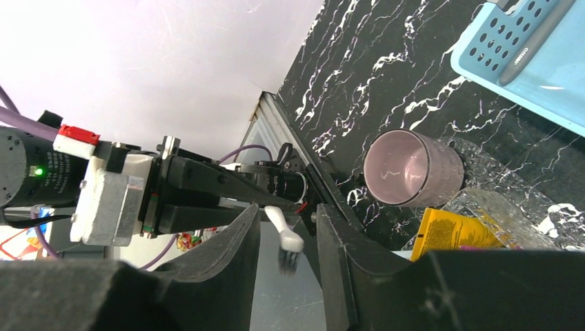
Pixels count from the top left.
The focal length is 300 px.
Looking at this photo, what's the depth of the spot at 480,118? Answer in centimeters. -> roughly 35.4 centimeters
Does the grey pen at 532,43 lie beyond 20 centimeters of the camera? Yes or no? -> yes
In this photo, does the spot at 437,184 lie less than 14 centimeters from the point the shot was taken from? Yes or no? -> no
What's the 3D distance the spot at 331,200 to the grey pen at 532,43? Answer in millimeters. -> roughly 355 millimeters
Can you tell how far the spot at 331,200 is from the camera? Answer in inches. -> roughly 21.6 inches
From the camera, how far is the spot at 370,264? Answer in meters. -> roughly 0.069 meters
